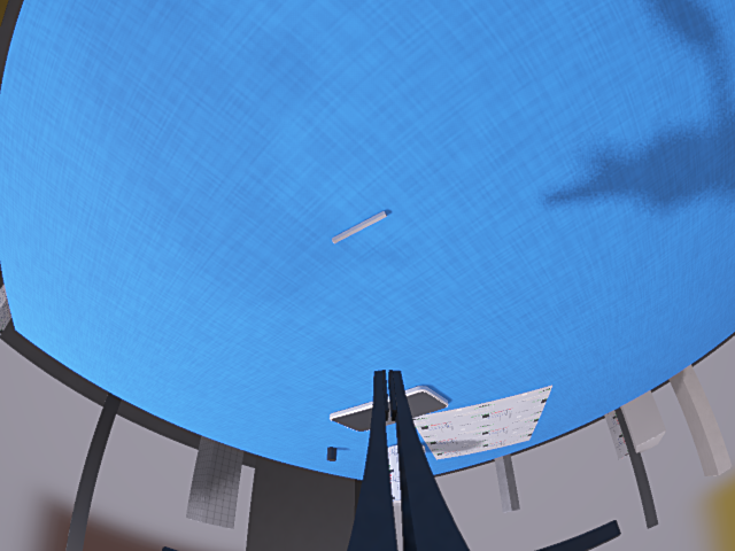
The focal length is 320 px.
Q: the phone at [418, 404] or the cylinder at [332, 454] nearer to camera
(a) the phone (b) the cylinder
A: (a) the phone
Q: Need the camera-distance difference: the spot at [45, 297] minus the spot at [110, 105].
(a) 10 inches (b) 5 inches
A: (b) 5 inches
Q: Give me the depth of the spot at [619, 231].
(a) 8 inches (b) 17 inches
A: (a) 8 inches
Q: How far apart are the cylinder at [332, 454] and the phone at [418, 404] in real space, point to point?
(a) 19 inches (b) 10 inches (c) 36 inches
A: (b) 10 inches
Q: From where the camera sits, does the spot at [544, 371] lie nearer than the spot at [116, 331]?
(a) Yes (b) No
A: (b) No
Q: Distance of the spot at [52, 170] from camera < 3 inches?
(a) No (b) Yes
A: (a) No
